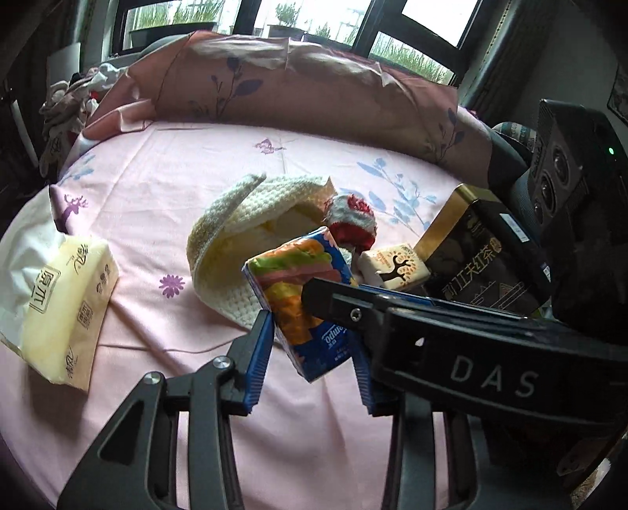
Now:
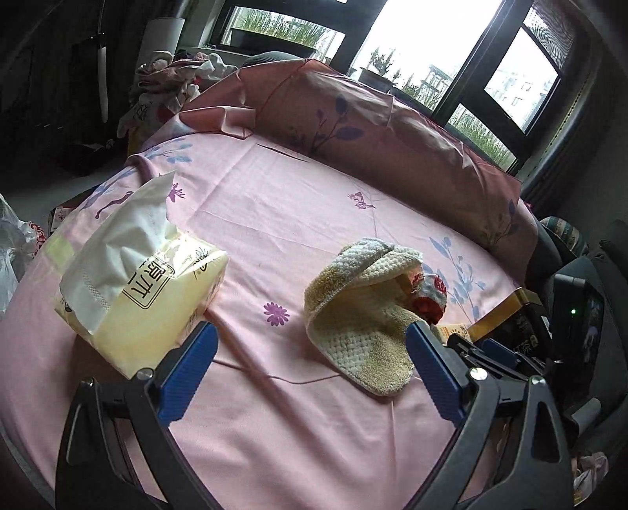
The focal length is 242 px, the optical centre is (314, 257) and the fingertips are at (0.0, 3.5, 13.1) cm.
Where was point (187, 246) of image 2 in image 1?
[71, 247]
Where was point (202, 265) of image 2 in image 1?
[82, 259]
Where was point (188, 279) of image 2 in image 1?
[71, 276]
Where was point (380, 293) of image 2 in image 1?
[282, 232]
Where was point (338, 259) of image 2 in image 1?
[207, 208]
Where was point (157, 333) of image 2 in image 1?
[54, 331]
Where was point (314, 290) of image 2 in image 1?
[190, 249]
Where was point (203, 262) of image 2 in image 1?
[83, 256]
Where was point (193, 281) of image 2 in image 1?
[75, 276]
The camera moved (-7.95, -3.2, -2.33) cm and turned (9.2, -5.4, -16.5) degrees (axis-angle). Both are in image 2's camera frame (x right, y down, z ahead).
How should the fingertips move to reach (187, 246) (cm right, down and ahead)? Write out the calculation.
Match in image 1: (71, 247)
Lens distortion: too large to triangulate
Depth ≈ 16.1 cm
Right of the camera ≈ -9.4 cm
Down from the camera ≈ -0.8 cm
From the fingertips = (right, down, depth) − fingertips = (-9.4, -0.8, 16.1) − (0.0, 3.5, 13.1) = (-9.4, -4.3, 3.0) cm
Between the fingers? no
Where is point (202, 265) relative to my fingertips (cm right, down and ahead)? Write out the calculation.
Match in image 1: (82, 259)
Lens distortion: too large to triangulate
Depth ≈ 15.8 cm
Right of the camera ≈ -7.9 cm
Down from the camera ≈ 0.6 cm
From the fingertips = (right, down, depth) − fingertips = (-7.9, 0.6, 15.8) − (0.0, 3.5, 13.1) = (-7.9, -2.9, 2.7) cm
Between the fingers? no
